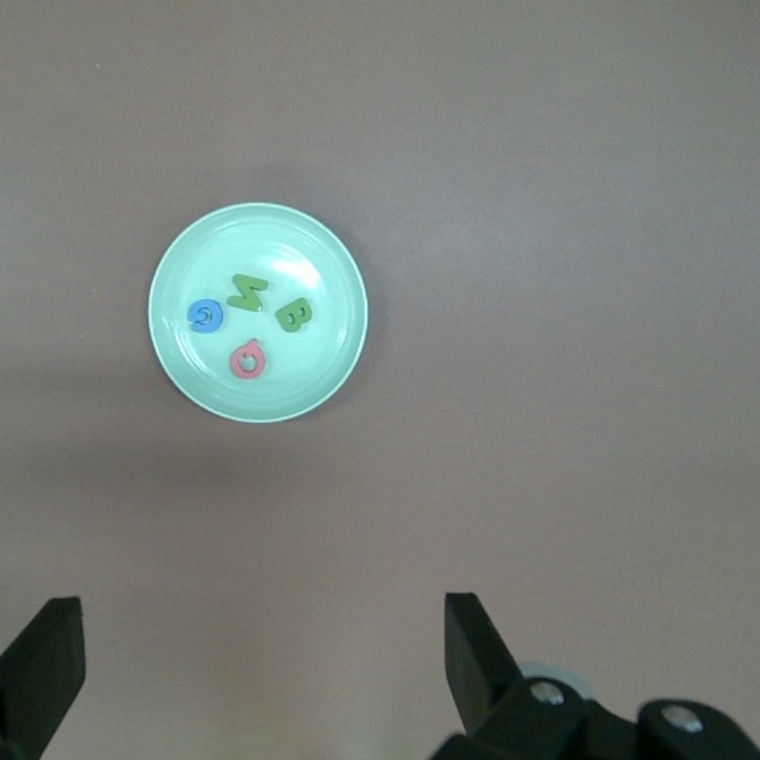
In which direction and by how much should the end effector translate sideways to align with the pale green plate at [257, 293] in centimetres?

Left 2.9cm

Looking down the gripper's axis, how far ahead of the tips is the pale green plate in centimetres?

42.3cm

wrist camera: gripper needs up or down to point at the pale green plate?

Up

